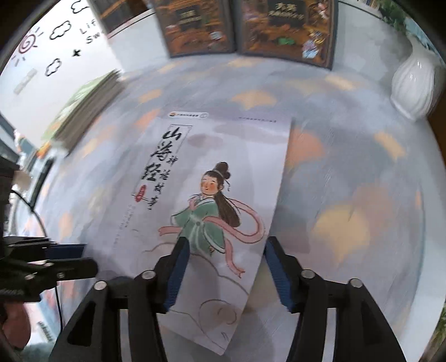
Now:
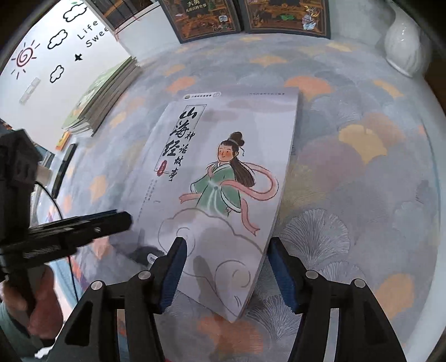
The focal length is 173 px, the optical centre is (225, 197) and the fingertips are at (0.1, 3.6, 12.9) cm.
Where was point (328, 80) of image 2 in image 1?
[323, 122]
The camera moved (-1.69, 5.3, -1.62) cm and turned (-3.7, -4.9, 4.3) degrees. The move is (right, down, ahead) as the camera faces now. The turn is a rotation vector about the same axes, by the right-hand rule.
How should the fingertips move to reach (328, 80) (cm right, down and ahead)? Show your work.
In image 1: (323, 122)
Lens distortion: too large to triangulate
Depth by eye ≈ 15.0 cm
Right of the camera ≈ 13.1 cm
Down from the camera ≈ -14.8 cm
From the fingertips = (right, down, depth) - fingertips = (13.1, -14.8, 15.0) - (0.1, 3.6, 12.9) = (13.0, -18.4, 2.1) cm
Is that point where the fingertips would close? no
